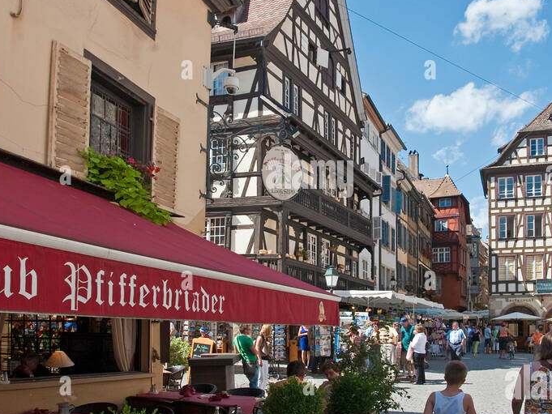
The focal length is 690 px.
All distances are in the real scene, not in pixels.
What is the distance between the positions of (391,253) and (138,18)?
3199cm

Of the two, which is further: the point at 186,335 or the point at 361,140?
the point at 361,140

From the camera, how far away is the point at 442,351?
36779 millimetres

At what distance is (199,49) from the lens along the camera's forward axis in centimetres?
1224

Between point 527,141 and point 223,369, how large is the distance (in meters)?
35.9

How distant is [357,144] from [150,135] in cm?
2105

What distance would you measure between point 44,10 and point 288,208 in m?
13.7

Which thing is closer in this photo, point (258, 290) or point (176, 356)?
point (258, 290)

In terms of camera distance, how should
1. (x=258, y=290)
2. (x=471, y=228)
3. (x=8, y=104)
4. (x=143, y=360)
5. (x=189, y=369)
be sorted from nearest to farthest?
1. (x=258, y=290)
2. (x=8, y=104)
3. (x=143, y=360)
4. (x=189, y=369)
5. (x=471, y=228)

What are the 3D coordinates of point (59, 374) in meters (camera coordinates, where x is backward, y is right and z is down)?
(-8.68, -2.66, 2.07)

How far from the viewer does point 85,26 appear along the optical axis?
8869 millimetres

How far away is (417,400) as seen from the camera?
50.7 feet

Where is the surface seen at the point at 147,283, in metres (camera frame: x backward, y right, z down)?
(-4.70, -0.86, 0.52)

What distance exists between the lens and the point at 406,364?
2168 centimetres

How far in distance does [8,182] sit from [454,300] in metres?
57.7

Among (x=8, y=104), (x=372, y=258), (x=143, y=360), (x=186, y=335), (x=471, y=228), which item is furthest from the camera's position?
(x=471, y=228)

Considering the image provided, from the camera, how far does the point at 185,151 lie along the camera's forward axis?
11377 mm

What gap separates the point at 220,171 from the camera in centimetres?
2158

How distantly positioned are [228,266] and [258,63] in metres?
14.8

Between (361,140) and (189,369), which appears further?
(361,140)

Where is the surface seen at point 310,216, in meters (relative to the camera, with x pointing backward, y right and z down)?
(-22.94, 1.14, 0.32)

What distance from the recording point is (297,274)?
22.4m

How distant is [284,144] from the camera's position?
21.2m
